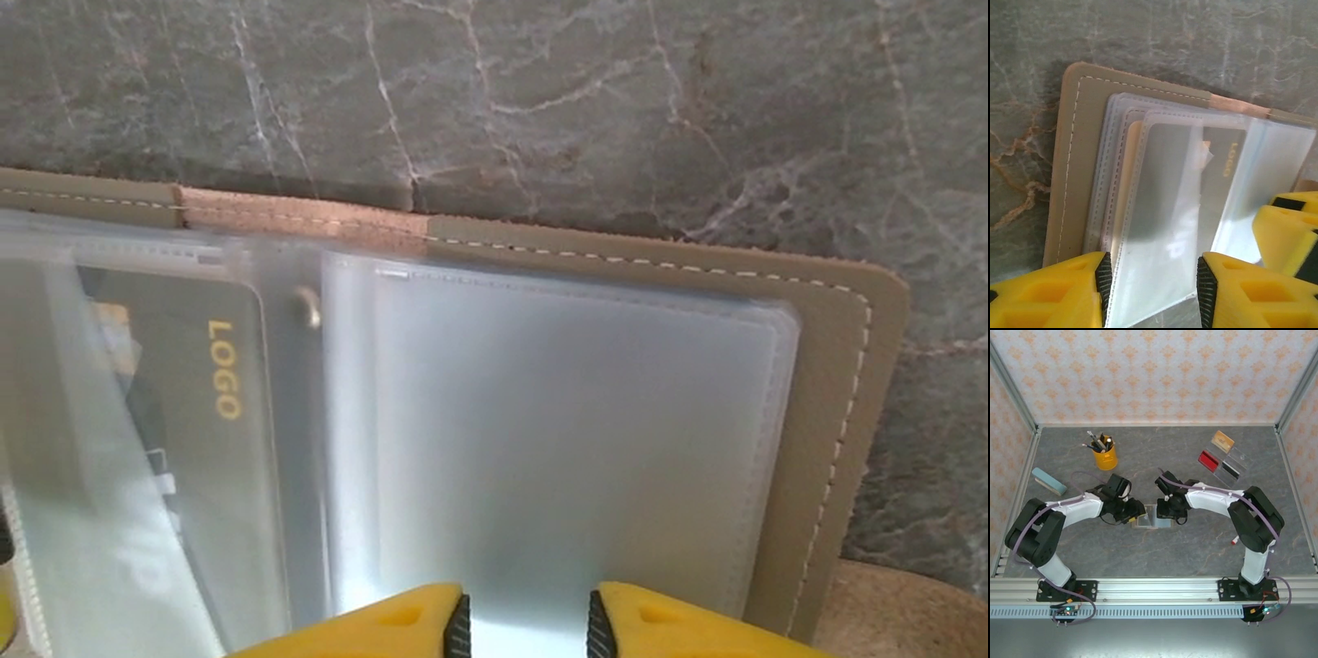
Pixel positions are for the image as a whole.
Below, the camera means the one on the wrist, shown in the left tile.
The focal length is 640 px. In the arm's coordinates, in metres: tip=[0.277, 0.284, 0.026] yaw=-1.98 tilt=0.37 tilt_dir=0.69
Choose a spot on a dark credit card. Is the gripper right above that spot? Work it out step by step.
Dark credit card: pixel (165, 427)
Where the gripper would land: (536, 600)
Gap right in the picture ≈ -0.060 m
Gap up in the picture ≈ 0.023 m
Picture right, in the arm's axes = (cos(yaw), sin(yaw)) = (cos(-1.98), sin(-1.98)) = (-0.398, -0.917)
Picture up, in the arm's axes = (-sin(yaw), cos(yaw)) = (0.917, -0.398)
Move = gap right × picture right + gap up × picture up = -0.060 × (-0.398, -0.917) + 0.023 × (0.917, -0.398) = (0.045, 0.046) m
New position = tip + move = (0.277, 0.284) + (0.045, 0.046) = (0.322, 0.330) m
Length of the move = √(0.045² + 0.046²) = 0.064 m
Lined up (within 0.02 m)? 0.064 ≥ 0.02, so no
